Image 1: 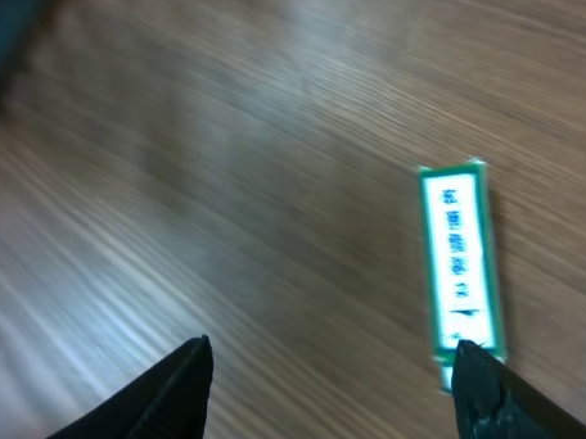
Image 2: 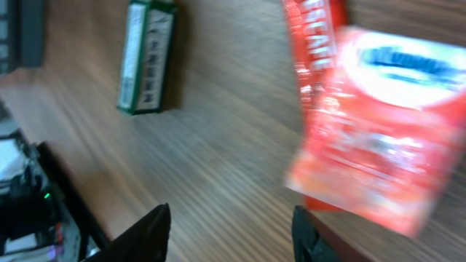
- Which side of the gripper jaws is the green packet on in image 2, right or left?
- left
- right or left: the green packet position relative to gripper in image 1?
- right
